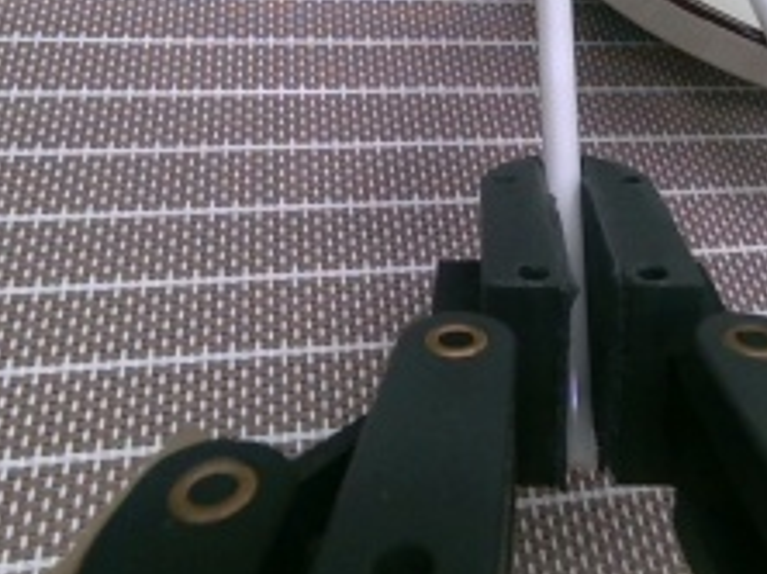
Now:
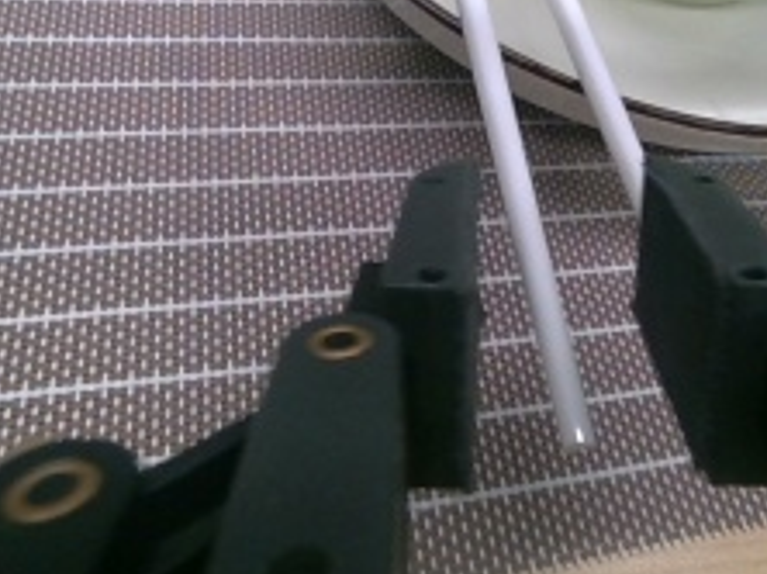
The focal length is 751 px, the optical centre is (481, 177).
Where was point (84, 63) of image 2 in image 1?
[235, 20]
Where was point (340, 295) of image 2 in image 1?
hidden
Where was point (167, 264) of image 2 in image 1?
[337, 228]
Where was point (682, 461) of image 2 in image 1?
out of view
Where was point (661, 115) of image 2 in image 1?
out of view
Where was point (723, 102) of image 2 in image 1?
out of view
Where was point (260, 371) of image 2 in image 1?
hidden
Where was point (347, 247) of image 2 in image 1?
hidden
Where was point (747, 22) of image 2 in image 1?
out of view
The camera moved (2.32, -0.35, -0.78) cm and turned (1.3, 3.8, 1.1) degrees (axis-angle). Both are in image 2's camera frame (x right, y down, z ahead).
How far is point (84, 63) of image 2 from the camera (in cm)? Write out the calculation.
Same point in image 1: (235, 20)
Lens distortion: small
With the camera's turn undone = (235, 20) rotated by (-1.3, -3.8, -1.1) degrees = (177, 39)
Shift in x = 177 - 84 = 93 px
Pixels from centre = 177 - 481 = -304 px
Depth = (focal length · move right - pixels from centre · move ahead) / shift = (751 · 2.32 - (-304) · (-0.78)) / 93 = (1742.32 - 237.12) / 93 = 1505.2 / 93 = 16.2 cm
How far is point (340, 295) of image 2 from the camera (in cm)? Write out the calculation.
Same point in image 1: hidden, so can't triangulate
Estimated depth ≈ 13.6 cm
